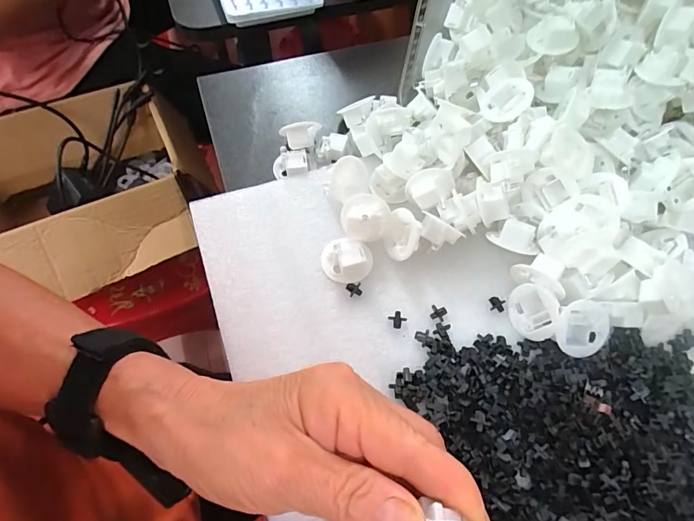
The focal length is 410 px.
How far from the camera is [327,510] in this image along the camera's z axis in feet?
0.503

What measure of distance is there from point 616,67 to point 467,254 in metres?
0.158

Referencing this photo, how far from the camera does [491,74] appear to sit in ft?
0.936

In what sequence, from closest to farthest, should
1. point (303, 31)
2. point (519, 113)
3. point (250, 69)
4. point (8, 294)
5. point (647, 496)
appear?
point (647, 496), point (8, 294), point (519, 113), point (250, 69), point (303, 31)

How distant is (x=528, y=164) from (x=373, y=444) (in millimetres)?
189

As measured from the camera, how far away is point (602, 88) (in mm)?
264

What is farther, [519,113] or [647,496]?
[519,113]

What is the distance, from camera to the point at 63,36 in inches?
23.90

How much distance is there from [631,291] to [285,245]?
209mm

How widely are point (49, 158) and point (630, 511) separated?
733mm

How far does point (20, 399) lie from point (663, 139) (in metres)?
0.402

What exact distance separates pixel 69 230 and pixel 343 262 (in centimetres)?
40.5

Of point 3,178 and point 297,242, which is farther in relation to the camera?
point 3,178

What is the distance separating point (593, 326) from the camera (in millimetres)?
233

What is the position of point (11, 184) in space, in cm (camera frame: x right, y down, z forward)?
(-49.1, -11.1, 60.4)

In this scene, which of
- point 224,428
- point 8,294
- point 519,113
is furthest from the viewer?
point 519,113

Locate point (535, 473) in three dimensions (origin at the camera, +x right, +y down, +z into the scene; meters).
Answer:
(0.095, 0.107, 0.207)

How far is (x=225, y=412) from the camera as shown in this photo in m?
0.169

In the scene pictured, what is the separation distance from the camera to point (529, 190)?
266 millimetres

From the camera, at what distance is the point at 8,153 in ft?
1.889

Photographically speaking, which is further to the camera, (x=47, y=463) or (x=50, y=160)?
(x=50, y=160)

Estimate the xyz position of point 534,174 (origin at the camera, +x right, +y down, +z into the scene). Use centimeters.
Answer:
(11.6, -5.4, 25.7)

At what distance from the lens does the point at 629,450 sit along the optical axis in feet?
0.670
